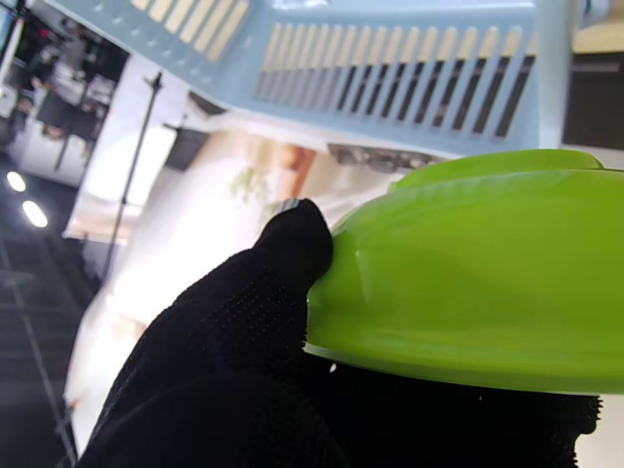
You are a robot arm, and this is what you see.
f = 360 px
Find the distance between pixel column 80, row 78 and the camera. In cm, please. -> 309.7 cm.
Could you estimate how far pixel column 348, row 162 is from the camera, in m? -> 0.709 m.
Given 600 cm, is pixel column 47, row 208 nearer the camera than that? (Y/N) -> Y.
